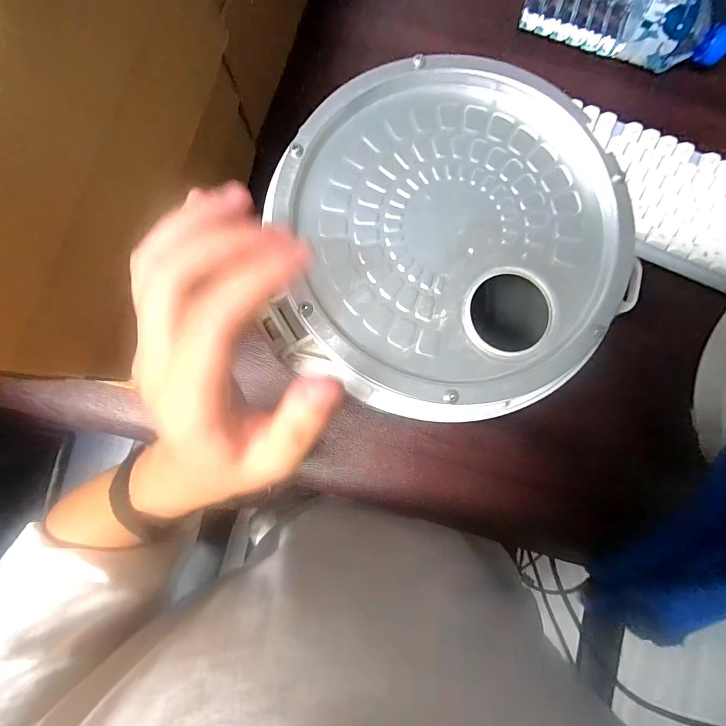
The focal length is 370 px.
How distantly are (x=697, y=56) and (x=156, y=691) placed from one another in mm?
706

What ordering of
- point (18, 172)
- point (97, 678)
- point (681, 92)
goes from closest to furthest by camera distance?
point (18, 172) < point (97, 678) < point (681, 92)

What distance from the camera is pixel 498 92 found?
204 millimetres

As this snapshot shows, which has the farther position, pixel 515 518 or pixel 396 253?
pixel 515 518

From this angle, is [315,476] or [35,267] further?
[315,476]

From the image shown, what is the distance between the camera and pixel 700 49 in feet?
1.28

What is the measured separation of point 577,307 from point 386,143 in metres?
0.14

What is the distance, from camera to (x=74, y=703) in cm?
18.3

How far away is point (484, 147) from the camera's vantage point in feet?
0.67

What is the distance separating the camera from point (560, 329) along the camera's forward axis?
0.630ft

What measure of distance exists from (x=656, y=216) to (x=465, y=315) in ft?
1.11

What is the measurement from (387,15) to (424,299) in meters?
0.40

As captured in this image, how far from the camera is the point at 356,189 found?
0.654ft

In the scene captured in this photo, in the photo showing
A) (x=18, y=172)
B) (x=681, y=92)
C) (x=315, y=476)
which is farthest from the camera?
(x=681, y=92)

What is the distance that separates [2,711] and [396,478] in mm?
285

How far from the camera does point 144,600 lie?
0.801 feet

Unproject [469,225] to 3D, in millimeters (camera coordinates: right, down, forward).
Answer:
(58, -74, 199)

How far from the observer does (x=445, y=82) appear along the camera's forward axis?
20.3cm

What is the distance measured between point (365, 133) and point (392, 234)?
0.06m

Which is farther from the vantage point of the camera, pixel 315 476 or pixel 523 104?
pixel 315 476

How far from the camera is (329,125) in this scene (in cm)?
19.7

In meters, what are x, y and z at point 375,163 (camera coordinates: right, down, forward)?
(0.007, -0.109, 0.201)

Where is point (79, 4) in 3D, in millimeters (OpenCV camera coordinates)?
(-128, -162, 167)
